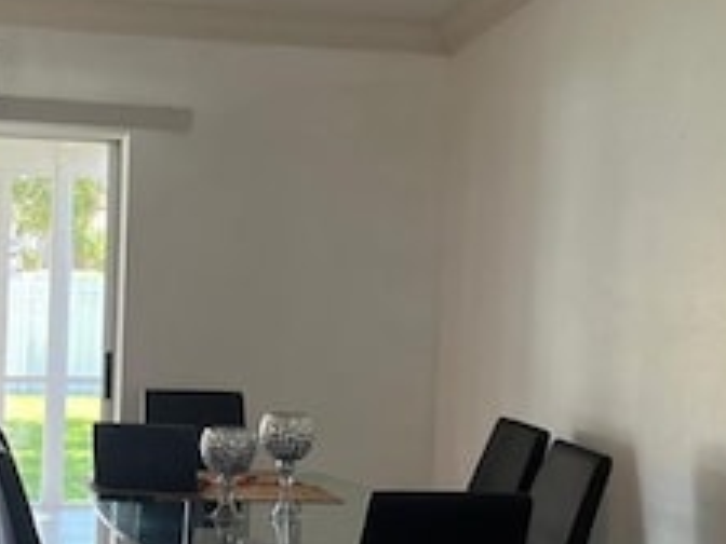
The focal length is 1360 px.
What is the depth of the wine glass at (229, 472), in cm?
379.1
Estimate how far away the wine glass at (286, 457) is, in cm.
384.6
